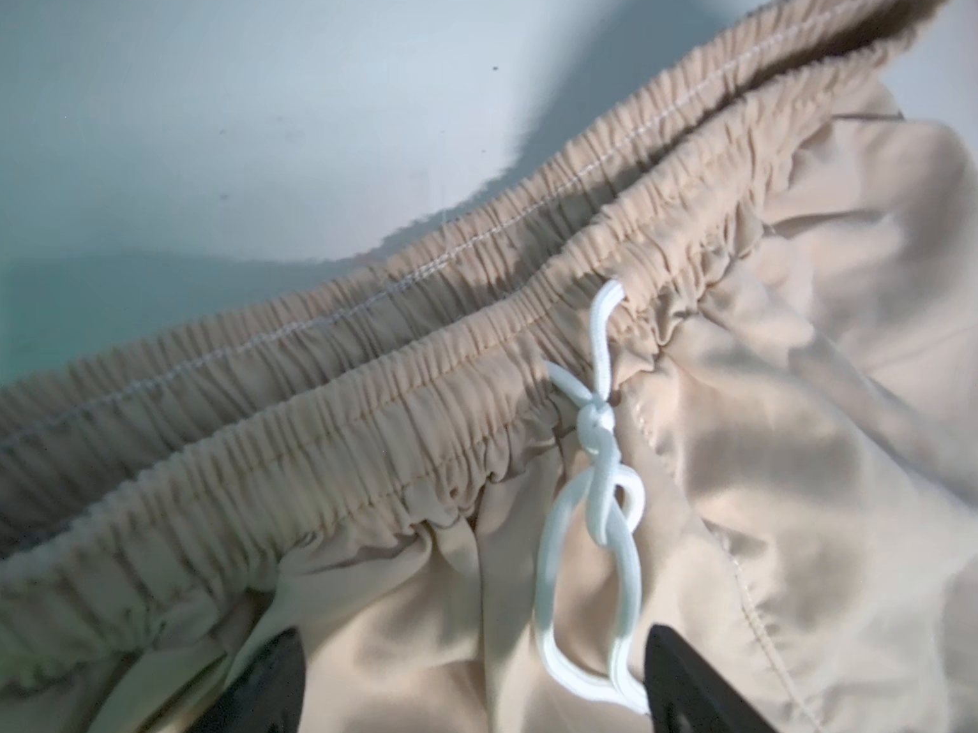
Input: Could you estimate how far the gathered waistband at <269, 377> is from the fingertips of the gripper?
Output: 7.8 cm
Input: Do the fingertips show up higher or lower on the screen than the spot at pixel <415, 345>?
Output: lower
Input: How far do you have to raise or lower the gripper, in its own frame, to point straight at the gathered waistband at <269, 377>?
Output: up: 4.1 cm
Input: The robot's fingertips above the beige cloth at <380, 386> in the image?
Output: no
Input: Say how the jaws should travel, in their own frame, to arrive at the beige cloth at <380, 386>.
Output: left: 2.4 cm, then up: 3.8 cm, then forward: 4.3 cm
